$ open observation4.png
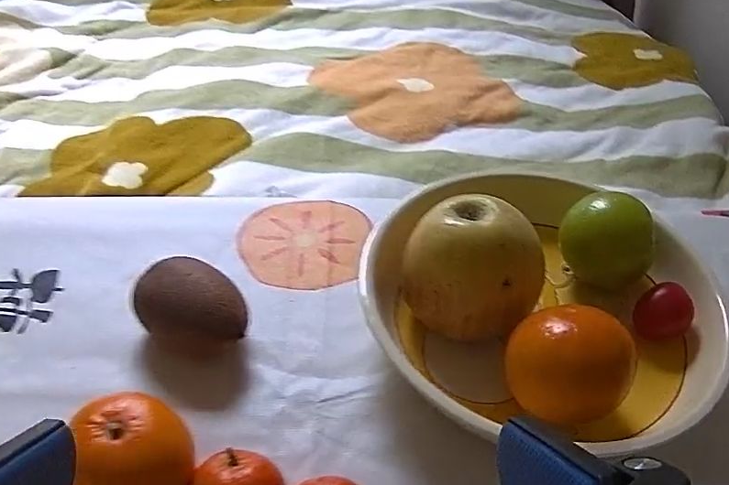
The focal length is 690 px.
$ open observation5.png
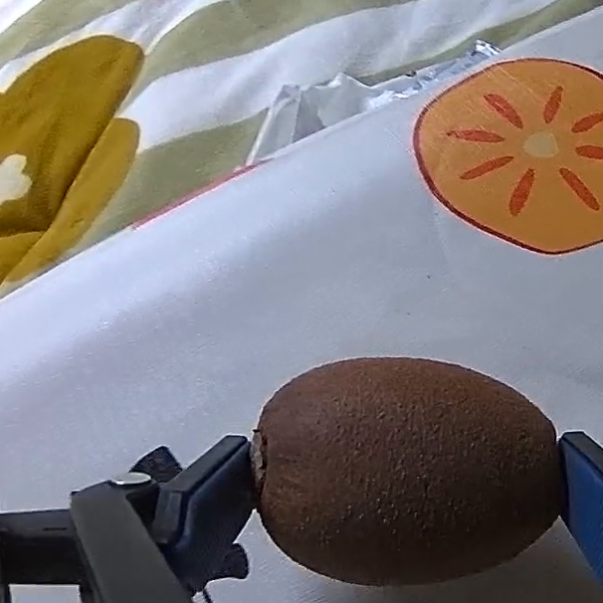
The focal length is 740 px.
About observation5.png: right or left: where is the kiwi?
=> Right
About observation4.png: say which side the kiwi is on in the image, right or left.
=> Left
